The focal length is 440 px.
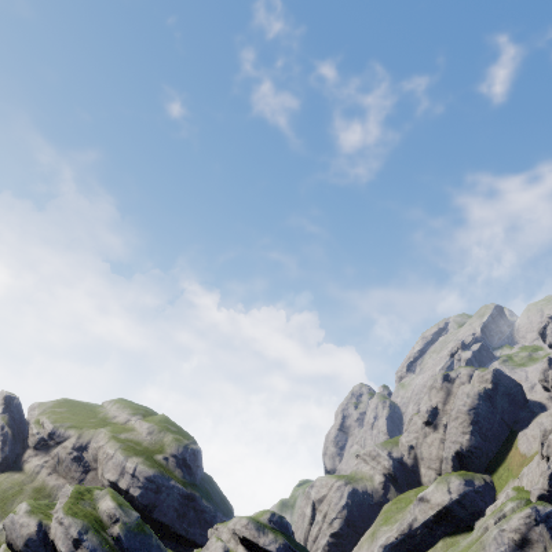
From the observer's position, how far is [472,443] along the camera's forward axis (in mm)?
75651

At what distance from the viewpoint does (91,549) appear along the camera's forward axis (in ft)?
106

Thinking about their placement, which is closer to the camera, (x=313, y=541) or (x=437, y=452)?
(x=313, y=541)

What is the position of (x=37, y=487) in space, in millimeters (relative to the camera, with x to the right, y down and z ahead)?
(-32464, 28266, 58725)

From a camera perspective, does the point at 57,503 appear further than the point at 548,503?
No

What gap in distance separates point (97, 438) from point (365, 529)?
42163mm

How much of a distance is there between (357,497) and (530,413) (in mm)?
33528

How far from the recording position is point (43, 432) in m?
64.6

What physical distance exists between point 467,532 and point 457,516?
6.50ft

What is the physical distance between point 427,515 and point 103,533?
47.5 meters

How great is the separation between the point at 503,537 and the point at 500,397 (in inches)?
1504

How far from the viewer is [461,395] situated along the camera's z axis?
8093 centimetres

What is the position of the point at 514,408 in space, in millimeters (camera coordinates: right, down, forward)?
(40161, 22196, 83551)

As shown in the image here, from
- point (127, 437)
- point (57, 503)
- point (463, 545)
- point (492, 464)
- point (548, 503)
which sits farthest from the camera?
point (492, 464)

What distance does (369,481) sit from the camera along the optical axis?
7678cm

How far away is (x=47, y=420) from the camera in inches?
2641

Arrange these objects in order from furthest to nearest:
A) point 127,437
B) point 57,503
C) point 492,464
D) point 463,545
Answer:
point 492,464 > point 127,437 > point 463,545 > point 57,503

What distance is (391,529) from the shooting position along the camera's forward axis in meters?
65.2

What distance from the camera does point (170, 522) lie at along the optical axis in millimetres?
56293

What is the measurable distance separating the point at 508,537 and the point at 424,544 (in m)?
20.1

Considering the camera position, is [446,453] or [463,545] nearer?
[463,545]

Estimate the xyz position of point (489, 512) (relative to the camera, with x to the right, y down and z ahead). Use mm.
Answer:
(27071, 30419, 64025)

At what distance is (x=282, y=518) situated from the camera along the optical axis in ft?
150
